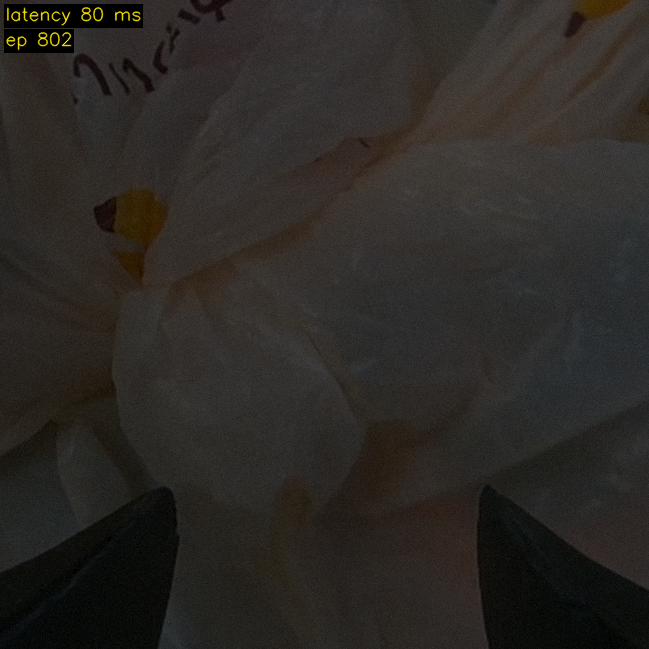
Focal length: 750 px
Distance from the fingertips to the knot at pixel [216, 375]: 3.5 cm.
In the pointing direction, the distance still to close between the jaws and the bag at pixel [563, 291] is 2.9 cm.
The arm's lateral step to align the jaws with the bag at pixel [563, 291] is 4.6 cm right.
